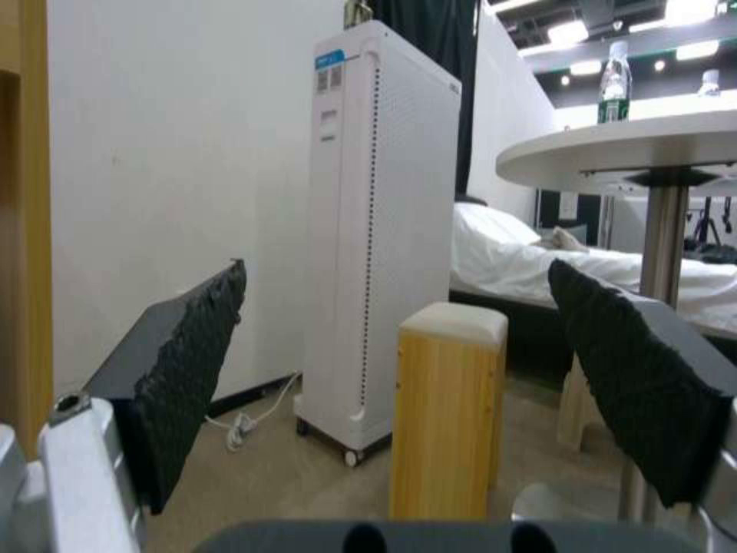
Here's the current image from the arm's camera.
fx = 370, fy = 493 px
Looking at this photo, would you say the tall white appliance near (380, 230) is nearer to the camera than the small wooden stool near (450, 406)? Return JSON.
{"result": false}
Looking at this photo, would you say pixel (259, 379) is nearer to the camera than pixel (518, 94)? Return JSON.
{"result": true}
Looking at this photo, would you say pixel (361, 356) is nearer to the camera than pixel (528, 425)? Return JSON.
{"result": true}
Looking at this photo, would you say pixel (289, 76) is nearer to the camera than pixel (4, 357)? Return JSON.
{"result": false}
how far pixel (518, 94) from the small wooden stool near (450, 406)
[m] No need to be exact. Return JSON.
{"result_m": 3.7}
